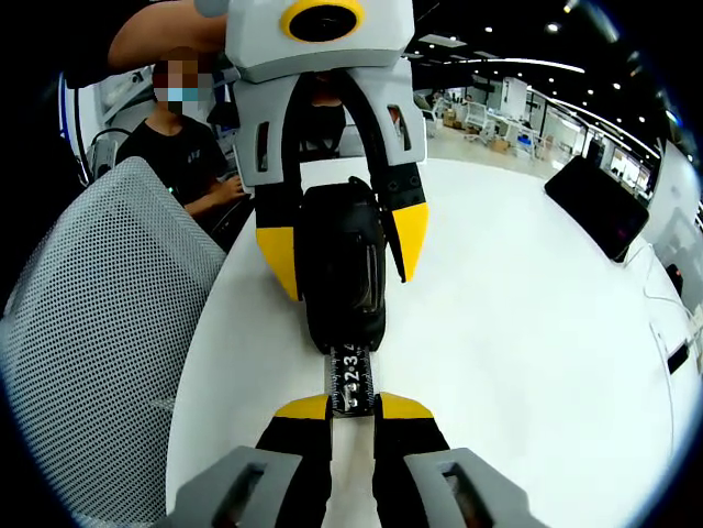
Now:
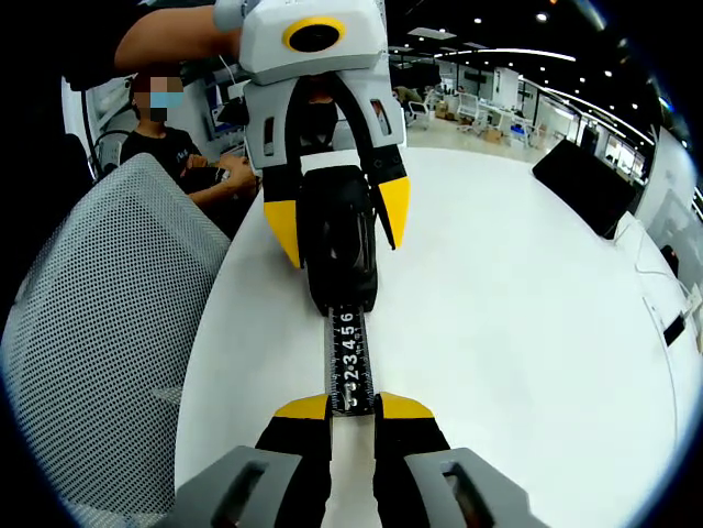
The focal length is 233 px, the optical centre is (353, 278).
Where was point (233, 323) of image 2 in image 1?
[224, 353]
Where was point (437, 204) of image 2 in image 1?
[448, 224]
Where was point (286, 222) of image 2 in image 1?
[282, 253]
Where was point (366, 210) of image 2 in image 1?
[376, 241]
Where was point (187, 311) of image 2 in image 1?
[179, 326]
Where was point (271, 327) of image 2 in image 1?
[265, 361]
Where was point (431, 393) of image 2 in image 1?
hidden
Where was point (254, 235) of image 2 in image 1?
[250, 252]
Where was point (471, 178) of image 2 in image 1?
[483, 196]
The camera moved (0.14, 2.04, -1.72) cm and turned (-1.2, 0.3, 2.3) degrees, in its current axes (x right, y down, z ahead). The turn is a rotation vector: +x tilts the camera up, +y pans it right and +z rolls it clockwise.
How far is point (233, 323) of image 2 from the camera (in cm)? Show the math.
Match in image 1: (224, 353)
Lens distortion: too large to triangulate
Estimated depth ≈ 16.7 cm
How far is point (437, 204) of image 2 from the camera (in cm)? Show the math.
Match in image 1: (448, 224)
Lens distortion: too large to triangulate
Estimated depth ≈ 25.9 cm
